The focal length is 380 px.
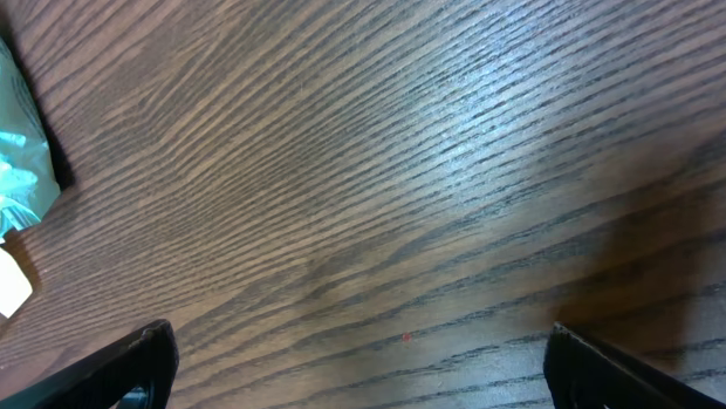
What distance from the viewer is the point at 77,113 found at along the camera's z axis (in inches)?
7.14

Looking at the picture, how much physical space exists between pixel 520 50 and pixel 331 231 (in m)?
0.078

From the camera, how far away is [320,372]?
0.143 metres

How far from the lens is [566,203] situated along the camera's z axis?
100 mm

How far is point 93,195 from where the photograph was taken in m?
0.185

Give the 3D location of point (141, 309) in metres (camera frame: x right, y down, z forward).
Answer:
(-0.108, 0.051, 0.183)

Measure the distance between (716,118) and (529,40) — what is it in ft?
0.146

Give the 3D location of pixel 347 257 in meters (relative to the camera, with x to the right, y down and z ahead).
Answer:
(-0.005, 0.018, 0.130)

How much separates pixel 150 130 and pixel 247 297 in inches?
3.27

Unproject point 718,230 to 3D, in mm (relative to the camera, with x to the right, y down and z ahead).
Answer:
(82, 6, 87)

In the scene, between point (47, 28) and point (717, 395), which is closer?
point (717, 395)

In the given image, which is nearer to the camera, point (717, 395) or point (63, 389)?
point (63, 389)

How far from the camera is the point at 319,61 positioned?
0.123m

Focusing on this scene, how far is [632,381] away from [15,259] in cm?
30.4

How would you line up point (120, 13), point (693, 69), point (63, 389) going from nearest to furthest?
point (63, 389) < point (693, 69) < point (120, 13)

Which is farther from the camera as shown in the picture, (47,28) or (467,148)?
(47,28)

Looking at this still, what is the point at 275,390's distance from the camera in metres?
0.153

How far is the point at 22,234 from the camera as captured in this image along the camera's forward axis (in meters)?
0.220

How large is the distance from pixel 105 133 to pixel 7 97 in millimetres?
59

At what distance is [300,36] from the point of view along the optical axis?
0.409 feet

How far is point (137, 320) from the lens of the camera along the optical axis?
0.185m

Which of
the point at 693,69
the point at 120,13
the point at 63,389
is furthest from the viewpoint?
the point at 120,13

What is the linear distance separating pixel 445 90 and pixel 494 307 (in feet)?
0.212
